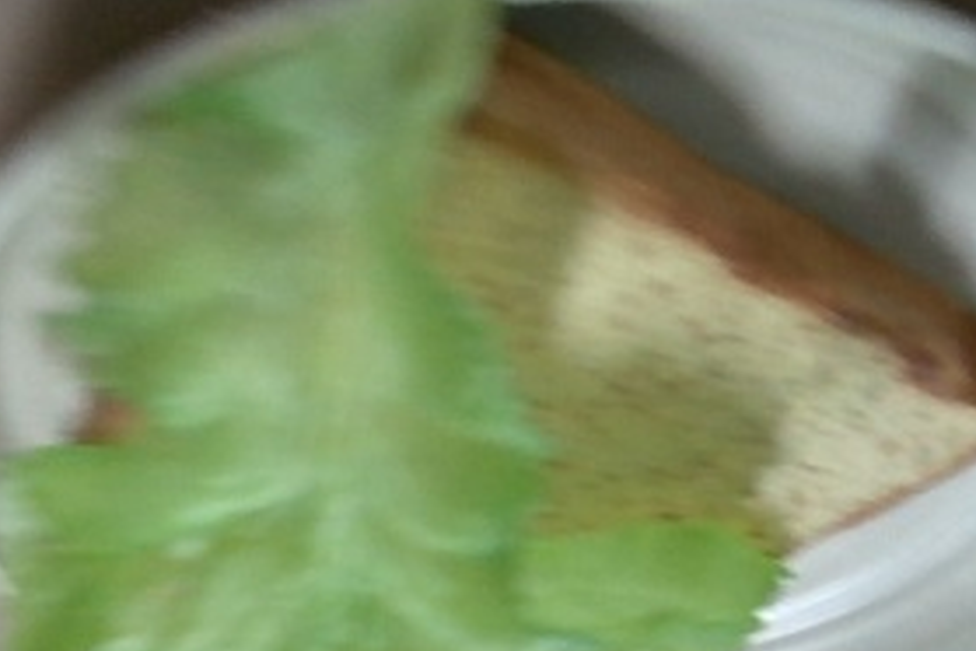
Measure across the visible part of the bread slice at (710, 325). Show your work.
Real size ≈ 5.3 cm
Edge pixels: (591, 526), (783, 204)
Apparent size = √((783 - 591)² + (526 - 204)²) = 375 px
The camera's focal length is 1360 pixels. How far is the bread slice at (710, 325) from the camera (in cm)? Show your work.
Depth = focal length × real size / apparent size = 1360 × 5.3 / 375 = 19.2 cm
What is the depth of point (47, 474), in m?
0.20
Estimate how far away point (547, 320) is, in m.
0.18
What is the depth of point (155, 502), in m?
0.19
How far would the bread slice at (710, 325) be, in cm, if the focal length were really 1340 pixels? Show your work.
Depth = focal length × real size / apparent size = 1340 × 5.3 / 375 = 18.9 cm
